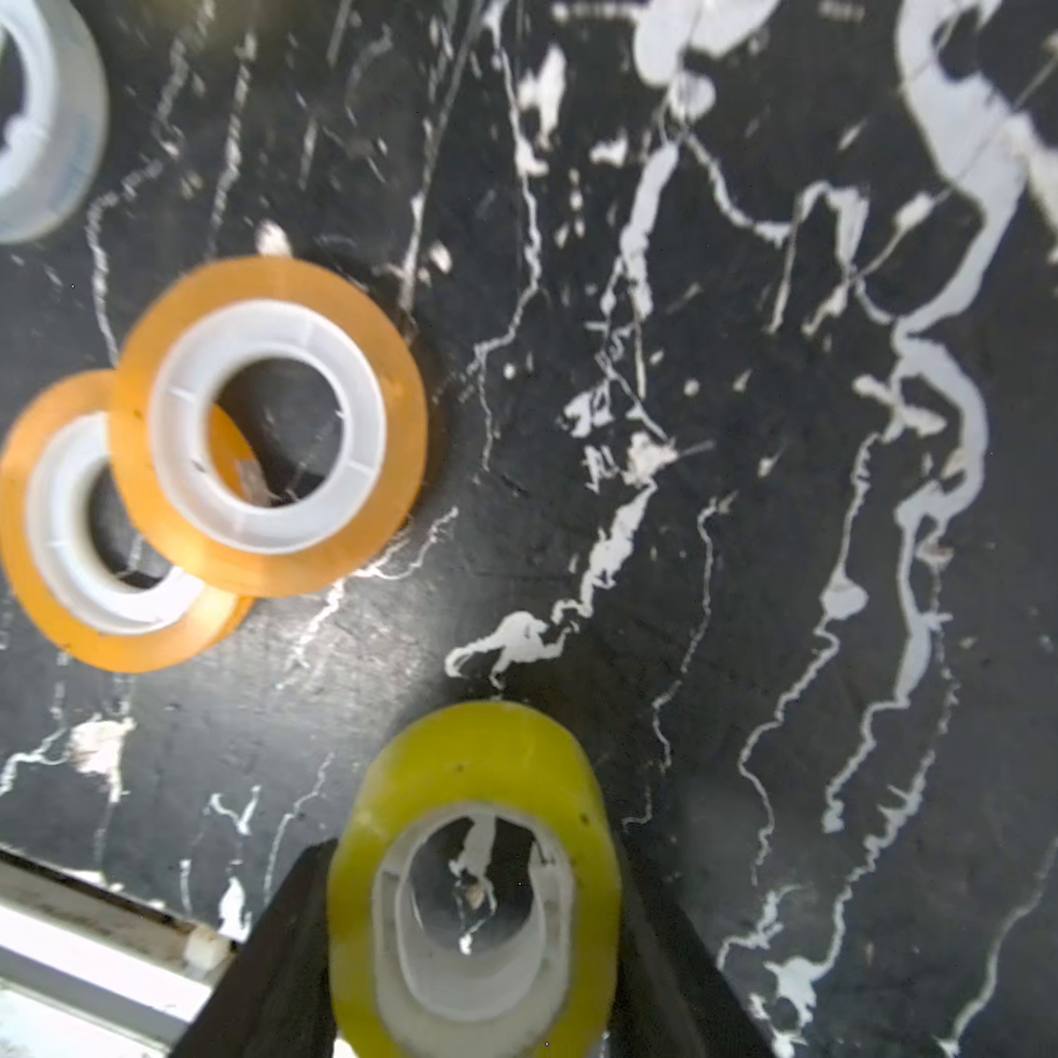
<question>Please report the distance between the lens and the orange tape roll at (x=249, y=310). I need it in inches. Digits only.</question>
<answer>4.0</answer>
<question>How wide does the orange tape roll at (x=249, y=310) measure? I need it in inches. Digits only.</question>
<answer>2.1</answer>
